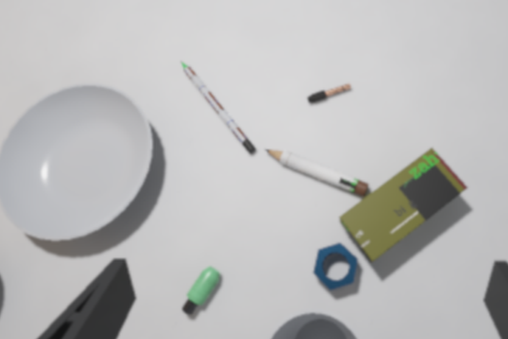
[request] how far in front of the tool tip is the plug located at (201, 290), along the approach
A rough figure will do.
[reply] Only counting the approach direction, the plug located at (201, 290) is forward of the fingertip plane by 0.19 meters.
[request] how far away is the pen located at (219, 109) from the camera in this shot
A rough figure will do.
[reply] The scene depth at the pen located at (219, 109) is 0.44 meters.
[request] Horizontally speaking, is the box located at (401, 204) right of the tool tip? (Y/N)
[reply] Y.
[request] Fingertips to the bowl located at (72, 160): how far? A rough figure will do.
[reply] The gap between the jaw tips and the bowl located at (72, 160) is about 0.42 meters.
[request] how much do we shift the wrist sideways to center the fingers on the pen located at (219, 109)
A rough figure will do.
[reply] Measured left/right from the fingertips, the pen located at (219, 109) sits 0.10 meters left.
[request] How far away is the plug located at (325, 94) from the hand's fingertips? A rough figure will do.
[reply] Distance from the claw tips to the plug located at (325, 94) is estimated at 0.34 meters.
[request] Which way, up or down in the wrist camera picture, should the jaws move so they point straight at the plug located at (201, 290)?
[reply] To be aimed dead at the plug located at (201, 290), I should move in my camera view down.
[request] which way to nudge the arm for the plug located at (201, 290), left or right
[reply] To center on the plug located at (201, 290), the arm must translate left.
